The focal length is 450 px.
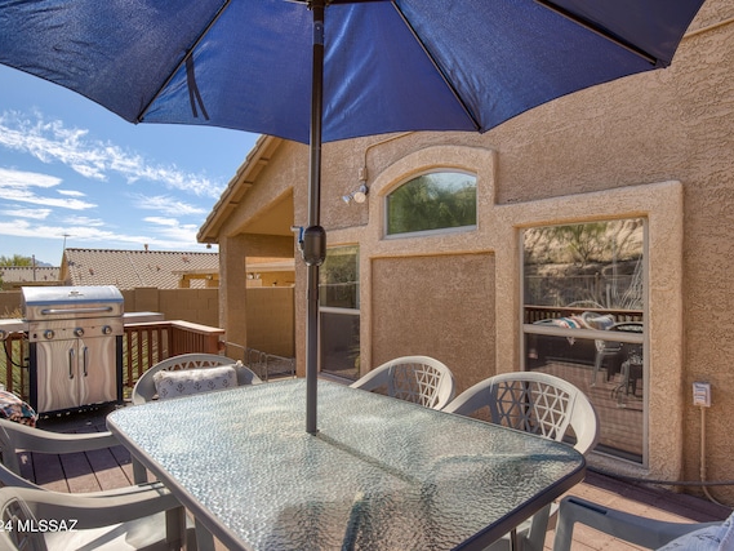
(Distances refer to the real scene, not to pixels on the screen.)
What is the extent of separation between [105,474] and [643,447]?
3966 mm

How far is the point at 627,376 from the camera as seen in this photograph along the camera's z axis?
333 cm

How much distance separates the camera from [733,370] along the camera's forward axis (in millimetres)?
2866

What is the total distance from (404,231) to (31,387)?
3.96 meters

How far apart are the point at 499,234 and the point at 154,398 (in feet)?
10.1

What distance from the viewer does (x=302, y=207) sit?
676 centimetres

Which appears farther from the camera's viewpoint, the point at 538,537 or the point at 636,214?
the point at 636,214

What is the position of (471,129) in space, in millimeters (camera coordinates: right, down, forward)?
(593, -825, 2507)

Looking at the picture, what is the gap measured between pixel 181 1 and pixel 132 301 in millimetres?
10786

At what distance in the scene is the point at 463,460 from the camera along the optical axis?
149cm

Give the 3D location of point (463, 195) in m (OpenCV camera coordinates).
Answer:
(0.99, -0.82, 4.53)

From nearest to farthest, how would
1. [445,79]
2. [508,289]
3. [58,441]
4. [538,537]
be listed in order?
[538,537] → [58,441] → [445,79] → [508,289]

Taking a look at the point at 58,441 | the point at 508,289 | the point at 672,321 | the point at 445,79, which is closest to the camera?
the point at 58,441

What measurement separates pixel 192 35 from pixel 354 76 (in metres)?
0.79

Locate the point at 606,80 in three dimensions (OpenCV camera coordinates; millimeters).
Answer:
(1028, -834, 1881)

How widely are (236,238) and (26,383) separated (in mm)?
5000

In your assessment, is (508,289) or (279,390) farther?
(508,289)

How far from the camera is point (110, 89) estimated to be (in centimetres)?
210

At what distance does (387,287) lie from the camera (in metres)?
5.27

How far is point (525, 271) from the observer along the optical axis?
12.9 ft

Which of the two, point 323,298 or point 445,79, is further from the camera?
point 323,298

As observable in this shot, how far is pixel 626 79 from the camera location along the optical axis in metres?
3.26

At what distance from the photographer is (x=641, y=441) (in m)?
3.27
